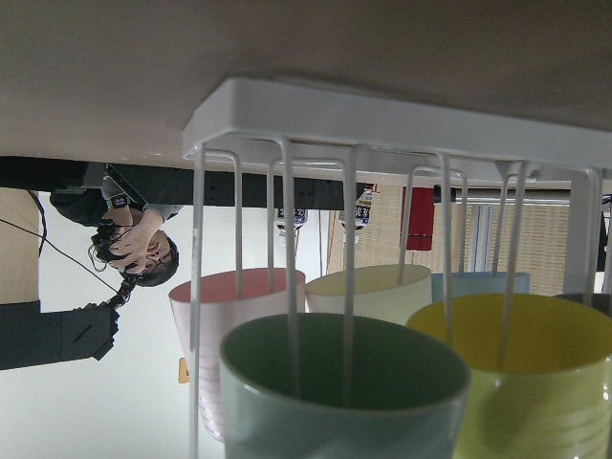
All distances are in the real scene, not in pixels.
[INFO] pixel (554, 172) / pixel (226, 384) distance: 25 cm
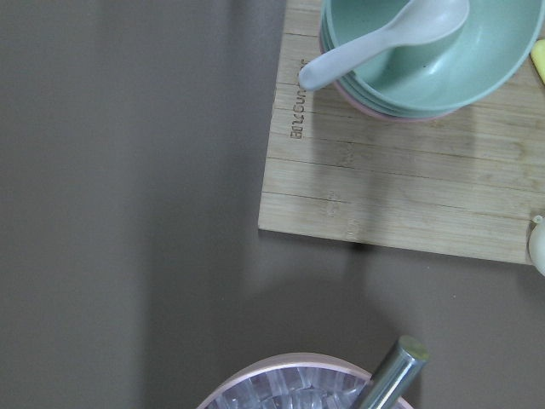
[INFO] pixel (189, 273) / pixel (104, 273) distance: 8 cm
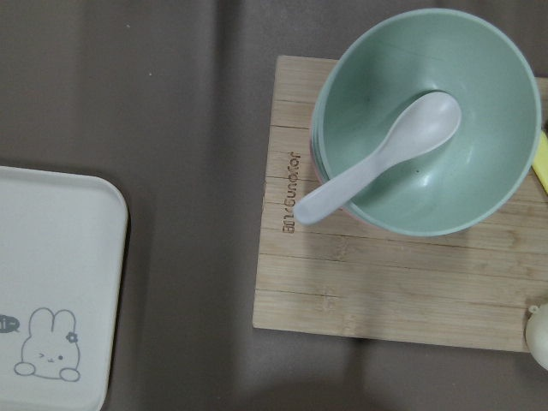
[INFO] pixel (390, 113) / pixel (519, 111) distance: 8 cm
